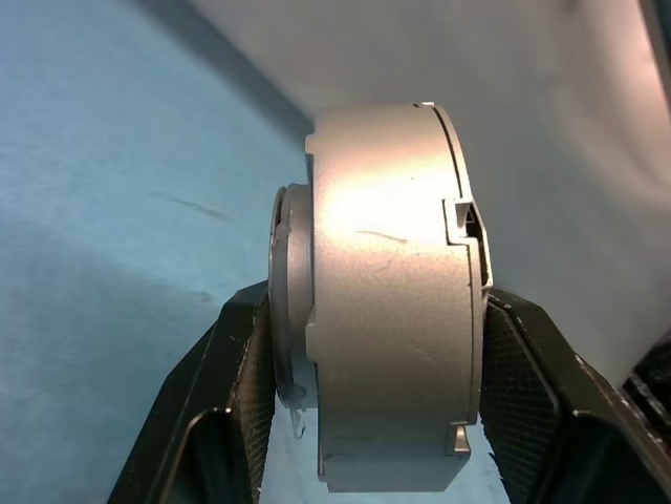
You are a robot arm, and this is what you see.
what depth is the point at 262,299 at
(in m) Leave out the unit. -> 0.086
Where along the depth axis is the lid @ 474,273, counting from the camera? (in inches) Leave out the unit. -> 2.9
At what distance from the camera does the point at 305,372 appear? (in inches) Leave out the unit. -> 3.2
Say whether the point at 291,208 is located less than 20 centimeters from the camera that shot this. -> yes
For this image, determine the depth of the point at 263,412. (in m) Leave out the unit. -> 0.078
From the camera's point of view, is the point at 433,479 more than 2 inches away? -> yes
